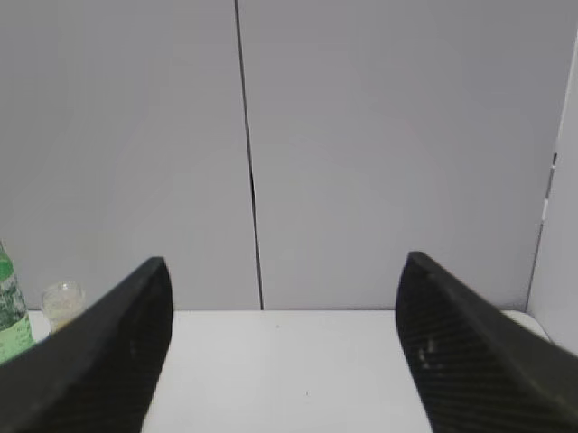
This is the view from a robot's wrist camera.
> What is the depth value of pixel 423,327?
approx. 0.106m
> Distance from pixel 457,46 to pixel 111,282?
approx. 0.565m
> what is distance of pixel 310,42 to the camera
approx. 0.509m
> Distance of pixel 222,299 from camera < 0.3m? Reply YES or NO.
NO
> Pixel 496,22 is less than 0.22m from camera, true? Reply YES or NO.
NO
